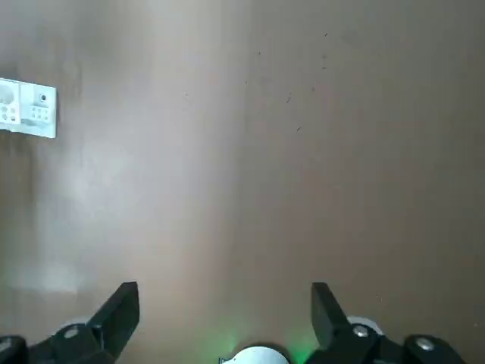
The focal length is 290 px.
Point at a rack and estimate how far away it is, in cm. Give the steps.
Location: (28, 108)
Endpoints: (23, 133), (32, 83)
Apparent size = √((32 - 23)² + (133 - 83)²) = 51 px
Physical size ≈ 10.1 cm
Depth = focal length × physical size / apparent size = 290 × 10.1 / 51 = 57.4 cm
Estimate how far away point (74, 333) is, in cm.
9.5
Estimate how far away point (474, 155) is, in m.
0.549
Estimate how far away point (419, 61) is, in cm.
51.8
